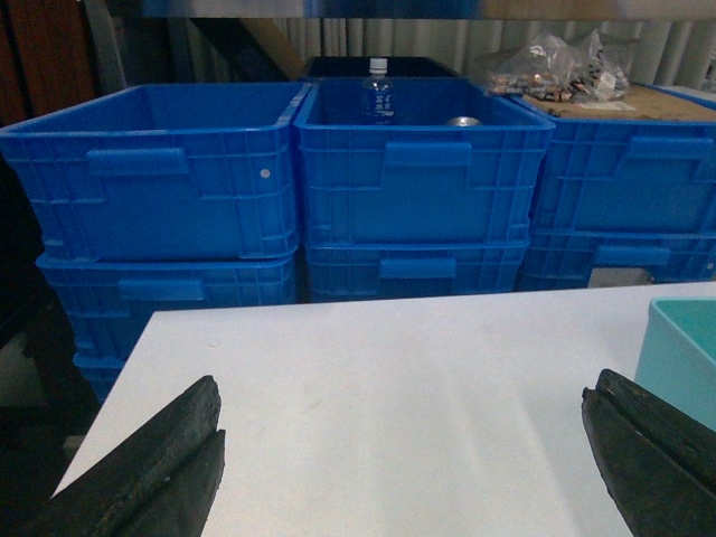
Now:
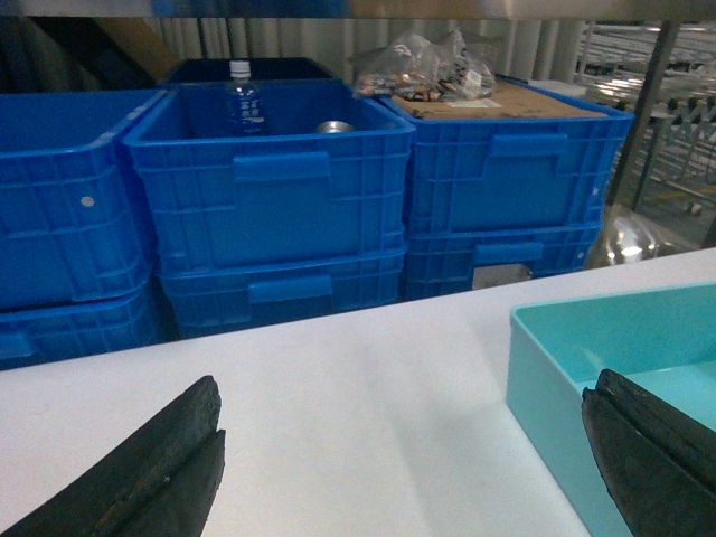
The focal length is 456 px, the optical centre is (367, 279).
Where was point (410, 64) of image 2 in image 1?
[544, 64]
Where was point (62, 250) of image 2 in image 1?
[238, 213]
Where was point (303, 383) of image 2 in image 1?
[433, 351]
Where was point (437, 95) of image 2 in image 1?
[569, 96]
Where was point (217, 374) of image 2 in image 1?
[355, 334]
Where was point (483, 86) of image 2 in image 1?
[616, 89]
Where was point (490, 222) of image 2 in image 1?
[616, 223]
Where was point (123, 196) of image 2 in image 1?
[289, 171]
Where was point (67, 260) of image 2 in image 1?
[241, 222]
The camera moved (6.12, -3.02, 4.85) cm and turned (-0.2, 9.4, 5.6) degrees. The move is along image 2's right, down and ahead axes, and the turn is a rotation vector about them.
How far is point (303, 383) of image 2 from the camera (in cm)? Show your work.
Same point in image 1: (433, 351)
Lens distortion: small
Corrected for the turn = (433, 351) rotated by (0.2, -9.4, -5.6) degrees = (364, 345)
Disparity in x = 364 - 303 = 61 px
Pixels from centre = 364 - 367 = -3 px
Depth = (focal length * move right - pixels from centre * move ahead) / disparity = (456 * 6.12 - (-3) * 4.85) / 61 = (2790.72 - (-14.55)) / 61 = 2805.27 / 61 = 46.0 cm
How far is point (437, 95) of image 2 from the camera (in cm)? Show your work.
Same point in image 1: (569, 96)
Lens distortion: small
Corrected for the turn = (569, 96) rotated by (0.2, -9.4, -5.6) degrees = (468, 90)
Disparity in x = 468 - 437 = 31 px
Pixels from centre = 468 - 367 = 101 px
Depth = (focal length * move right - pixels from centre * move ahead) / disparity = (456 * 6.12 - 101 * 4.85) / 31 = (2790.72 - 489.85) / 31 = 2300.87 / 31 = 74.2 cm
